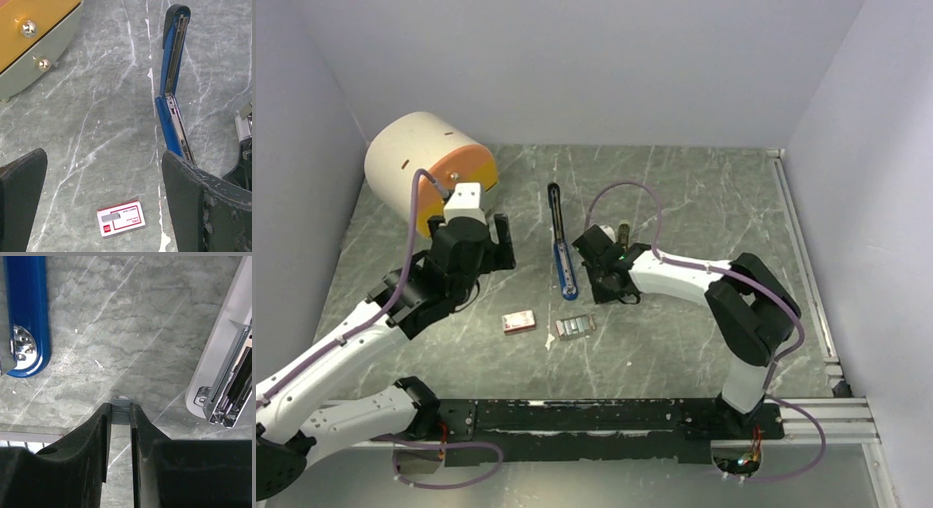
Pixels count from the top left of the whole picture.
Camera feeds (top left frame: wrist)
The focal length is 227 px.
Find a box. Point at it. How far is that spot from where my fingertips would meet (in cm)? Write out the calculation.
Where the fingertips would meet: at (103, 154), depth ≈ 14.9 cm
Box: at (121, 218), depth ≈ 34.4 cm
Ahead = object depth − fingertip depth = 34.4 − 14.9 = 19.5 cm
Right of the fingertips ≈ 1.9 cm
Down from the fingertips ≈ 12.1 cm
Total distance = √(ahead² + right² + down²) = √(19.5² + 1.9² + 12.1²) = 23.0 cm
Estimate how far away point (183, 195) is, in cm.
10.4
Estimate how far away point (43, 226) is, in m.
0.34
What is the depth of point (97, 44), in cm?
43.8
